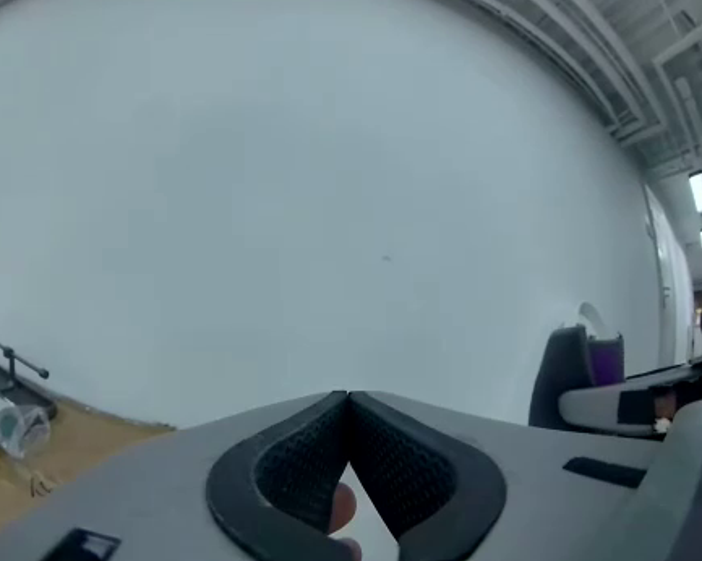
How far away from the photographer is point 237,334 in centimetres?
41.3

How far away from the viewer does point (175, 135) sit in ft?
1.34

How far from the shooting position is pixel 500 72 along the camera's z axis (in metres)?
0.80

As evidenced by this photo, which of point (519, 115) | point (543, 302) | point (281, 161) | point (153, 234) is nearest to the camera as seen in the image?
point (153, 234)

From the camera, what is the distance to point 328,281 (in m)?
0.47

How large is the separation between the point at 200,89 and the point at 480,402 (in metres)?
1.04

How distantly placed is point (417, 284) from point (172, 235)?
51.1 cm

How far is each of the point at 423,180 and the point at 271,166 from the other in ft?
1.20

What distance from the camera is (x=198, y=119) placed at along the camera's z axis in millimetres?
425

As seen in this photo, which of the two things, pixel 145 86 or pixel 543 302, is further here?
pixel 543 302

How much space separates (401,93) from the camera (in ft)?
1.95

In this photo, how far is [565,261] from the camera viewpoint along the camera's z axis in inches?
28.78

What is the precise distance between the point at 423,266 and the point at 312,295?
26.0cm

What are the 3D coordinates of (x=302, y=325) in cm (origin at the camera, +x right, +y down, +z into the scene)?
(-9.1, 8.4, 45.0)

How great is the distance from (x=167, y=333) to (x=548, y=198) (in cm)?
119.5

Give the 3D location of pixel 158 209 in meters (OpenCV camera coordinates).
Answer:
(-0.374, -0.136, 0.388)

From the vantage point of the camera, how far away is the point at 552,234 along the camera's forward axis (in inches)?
28.37

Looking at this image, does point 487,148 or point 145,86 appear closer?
point 145,86

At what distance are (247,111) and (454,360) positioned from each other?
0.75 meters

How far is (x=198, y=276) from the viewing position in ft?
1.32

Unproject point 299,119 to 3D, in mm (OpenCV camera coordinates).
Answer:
(-118, -374, 494)

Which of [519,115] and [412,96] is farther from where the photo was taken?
[519,115]

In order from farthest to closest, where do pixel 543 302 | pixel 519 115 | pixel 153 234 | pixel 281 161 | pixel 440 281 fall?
pixel 519 115 → pixel 543 302 → pixel 440 281 → pixel 281 161 → pixel 153 234
